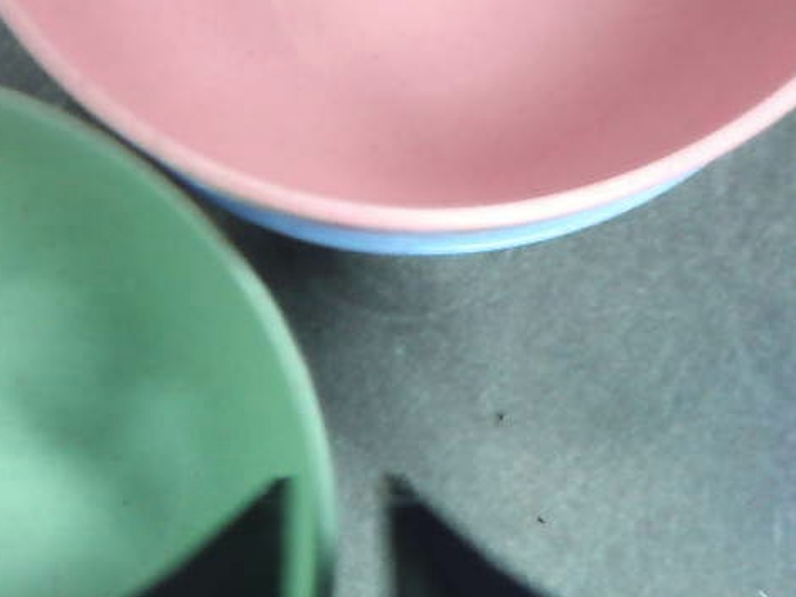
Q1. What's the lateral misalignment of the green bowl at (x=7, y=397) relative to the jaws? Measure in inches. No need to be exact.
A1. Left: 3 in.

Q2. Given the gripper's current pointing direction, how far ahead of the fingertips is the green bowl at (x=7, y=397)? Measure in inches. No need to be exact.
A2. 3 in.

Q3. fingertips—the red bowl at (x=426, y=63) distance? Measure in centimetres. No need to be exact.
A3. 12 cm.

